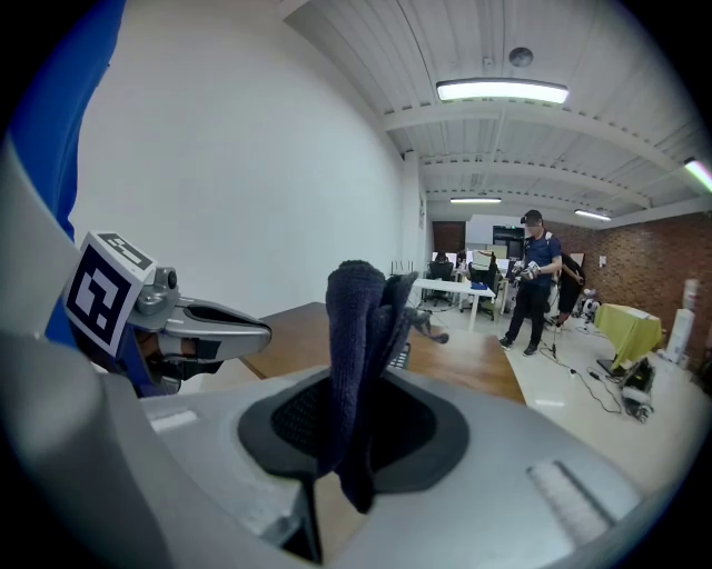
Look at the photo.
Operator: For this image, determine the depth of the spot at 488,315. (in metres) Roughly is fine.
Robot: 2.6
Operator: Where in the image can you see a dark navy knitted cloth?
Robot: 356,328
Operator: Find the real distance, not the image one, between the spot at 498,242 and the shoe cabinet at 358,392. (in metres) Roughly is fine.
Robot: shoe cabinet not found
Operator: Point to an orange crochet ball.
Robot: not found
